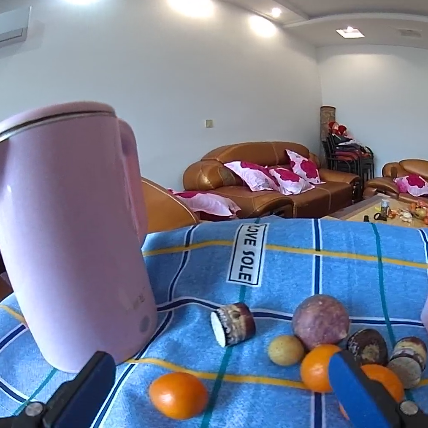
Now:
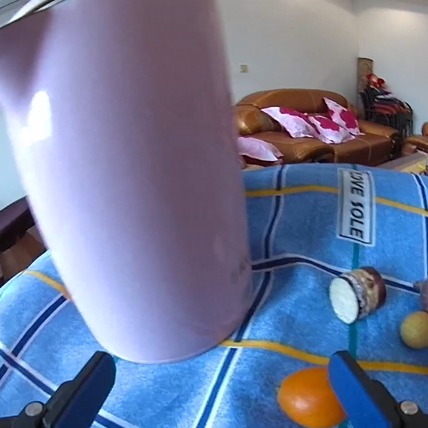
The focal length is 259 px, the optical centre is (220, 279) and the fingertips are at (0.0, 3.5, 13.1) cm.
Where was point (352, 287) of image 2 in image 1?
[219, 317]
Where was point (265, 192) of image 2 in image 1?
[176, 249]
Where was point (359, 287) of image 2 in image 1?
[225, 317]
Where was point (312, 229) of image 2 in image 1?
[207, 276]
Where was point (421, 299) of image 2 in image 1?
[290, 326]
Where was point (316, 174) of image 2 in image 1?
[217, 231]
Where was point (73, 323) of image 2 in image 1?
[29, 345]
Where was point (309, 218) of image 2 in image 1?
[205, 267]
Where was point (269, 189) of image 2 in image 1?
[180, 246]
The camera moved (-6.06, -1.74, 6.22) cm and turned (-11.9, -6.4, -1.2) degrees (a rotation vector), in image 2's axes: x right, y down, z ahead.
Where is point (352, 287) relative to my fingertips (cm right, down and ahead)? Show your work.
Match in image 1: (219, 317)
Lens distortion: too large to triangulate
Estimated depth ≈ 14.9 cm
Right of the camera ≈ 8.4 cm
Down from the camera ≈ 0.5 cm
Offset = (right, down, depth) - fingertips = (8.4, 0.5, 14.9) - (0.0, 3.5, 13.1) = (8.4, -3.0, 1.8) cm
Between the fingers? no
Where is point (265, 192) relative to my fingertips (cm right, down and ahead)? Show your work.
Match in image 1: (176, 249)
Lens distortion: small
Without the rotation = (176, 249) rotated by (11.9, 6.4, 1.2) degrees = (205, 192)
Shift in x = 205 - 265 = -60 px
Pixels from centre = 205 - 220 = -15 px
Depth = (focal length · move right - pixels from centre · move ahead) / shift = (259 · (-6.06) - (-15) · 6.22) / (-60) = (-1569.54 - (-93.3)) / (-60) = -1476.24 / (-60) = 24.6 cm
Right of the camera ≈ 4.5 cm
Down from the camera ≈ -8.8 cm
Offset = (right, down, depth) - fingertips = (4.5, -8.8, 24.6) - (0.0, 3.5, 13.1) = (4.5, -12.3, 11.5) cm
Between the fingers? no
